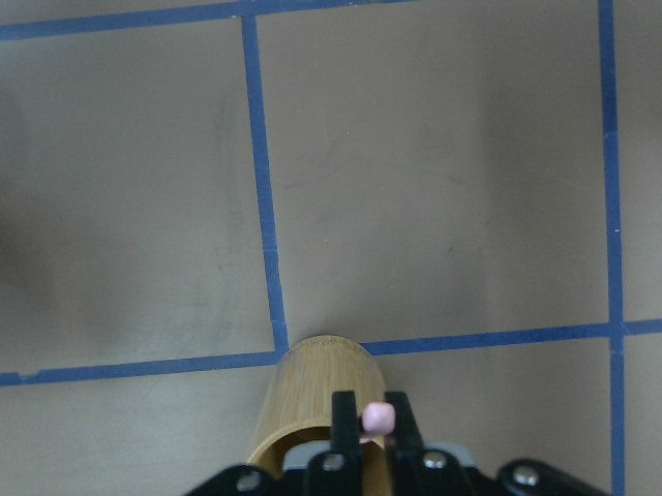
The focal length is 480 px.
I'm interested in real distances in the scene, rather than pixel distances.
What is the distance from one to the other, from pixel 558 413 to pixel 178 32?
37.1 cm

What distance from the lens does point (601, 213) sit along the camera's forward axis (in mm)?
328

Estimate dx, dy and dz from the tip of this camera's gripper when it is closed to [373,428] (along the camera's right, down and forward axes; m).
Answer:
(0.000, -0.004, -0.017)

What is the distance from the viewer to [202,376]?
0.342 metres

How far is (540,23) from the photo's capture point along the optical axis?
12.31 inches

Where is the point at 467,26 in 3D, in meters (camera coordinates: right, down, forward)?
(0.087, -0.145, 0.313)

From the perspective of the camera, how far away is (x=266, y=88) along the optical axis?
0.319m

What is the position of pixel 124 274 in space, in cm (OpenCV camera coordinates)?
(-14.5, 1.8, 33.4)

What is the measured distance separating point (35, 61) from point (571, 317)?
40.4 centimetres

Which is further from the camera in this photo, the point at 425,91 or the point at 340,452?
the point at 425,91

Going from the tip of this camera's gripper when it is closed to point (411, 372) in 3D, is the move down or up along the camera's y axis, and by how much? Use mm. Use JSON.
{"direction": "down", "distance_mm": 31}

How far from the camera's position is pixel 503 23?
1.026 ft

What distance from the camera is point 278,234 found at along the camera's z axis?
330 mm

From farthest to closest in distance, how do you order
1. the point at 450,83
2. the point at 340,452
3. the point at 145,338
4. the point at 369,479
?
the point at 145,338 → the point at 450,83 → the point at 369,479 → the point at 340,452

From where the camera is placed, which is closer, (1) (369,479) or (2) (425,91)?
(1) (369,479)

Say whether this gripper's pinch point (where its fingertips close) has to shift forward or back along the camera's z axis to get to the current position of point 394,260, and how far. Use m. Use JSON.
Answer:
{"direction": "forward", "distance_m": 0.172}

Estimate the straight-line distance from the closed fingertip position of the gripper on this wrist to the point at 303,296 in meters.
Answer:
0.180

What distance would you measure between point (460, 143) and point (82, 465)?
355 millimetres

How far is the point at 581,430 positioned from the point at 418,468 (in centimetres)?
29.7

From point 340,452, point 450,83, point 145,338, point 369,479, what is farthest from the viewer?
point 145,338

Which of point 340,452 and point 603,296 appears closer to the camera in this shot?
point 340,452

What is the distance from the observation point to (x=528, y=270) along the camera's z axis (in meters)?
0.333

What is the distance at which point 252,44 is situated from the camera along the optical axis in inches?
12.42

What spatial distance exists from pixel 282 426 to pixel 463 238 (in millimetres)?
182

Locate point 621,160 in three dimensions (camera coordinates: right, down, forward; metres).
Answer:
(0.194, -0.059, 0.323)

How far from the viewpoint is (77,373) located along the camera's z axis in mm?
342

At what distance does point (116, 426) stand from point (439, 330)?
0.794 feet
